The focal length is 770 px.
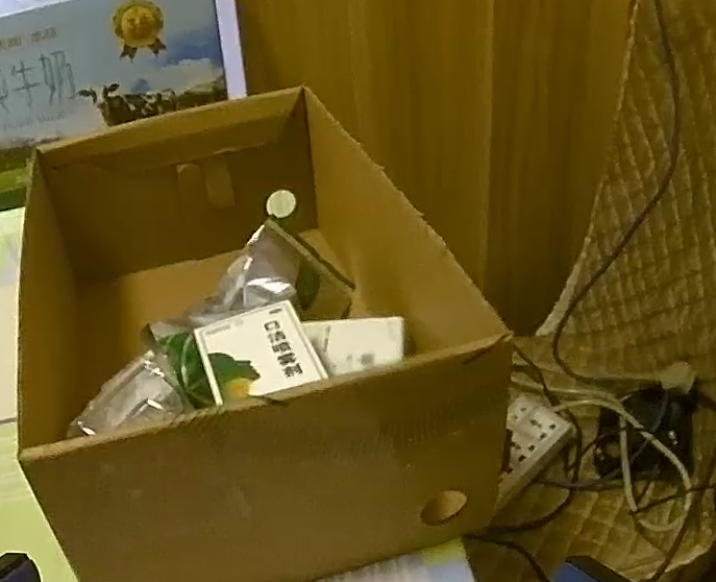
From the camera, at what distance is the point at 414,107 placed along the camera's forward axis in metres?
0.94

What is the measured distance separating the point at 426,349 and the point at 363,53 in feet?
1.76

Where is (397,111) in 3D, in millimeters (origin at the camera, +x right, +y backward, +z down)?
(50, -941, -220)

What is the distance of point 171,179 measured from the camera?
0.59 metres

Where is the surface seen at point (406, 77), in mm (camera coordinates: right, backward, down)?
(61, -917, -256)

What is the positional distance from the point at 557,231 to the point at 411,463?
2.678 ft

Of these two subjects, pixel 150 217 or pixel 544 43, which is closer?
pixel 150 217

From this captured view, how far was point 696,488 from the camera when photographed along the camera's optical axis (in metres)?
0.74

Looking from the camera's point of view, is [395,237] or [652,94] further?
[652,94]

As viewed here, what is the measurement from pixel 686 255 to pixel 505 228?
0.32 meters

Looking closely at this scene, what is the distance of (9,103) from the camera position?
68.3 centimetres

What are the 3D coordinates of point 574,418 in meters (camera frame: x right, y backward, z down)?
(0.261, -0.905, 0.148)

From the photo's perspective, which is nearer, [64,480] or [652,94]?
[64,480]

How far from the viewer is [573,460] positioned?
34.15 inches

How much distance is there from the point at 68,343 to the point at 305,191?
0.24 m

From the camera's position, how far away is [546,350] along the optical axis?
99.6 centimetres

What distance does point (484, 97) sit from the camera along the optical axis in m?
0.96

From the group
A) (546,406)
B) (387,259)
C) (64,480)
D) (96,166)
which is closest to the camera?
(64,480)

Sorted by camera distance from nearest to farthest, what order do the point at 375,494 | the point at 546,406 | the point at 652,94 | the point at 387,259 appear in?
the point at 375,494, the point at 387,259, the point at 652,94, the point at 546,406

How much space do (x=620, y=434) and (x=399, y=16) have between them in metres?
0.54

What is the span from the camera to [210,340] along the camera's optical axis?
0.41 meters

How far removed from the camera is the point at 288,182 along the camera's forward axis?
24.65 inches

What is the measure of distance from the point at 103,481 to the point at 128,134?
1.079ft
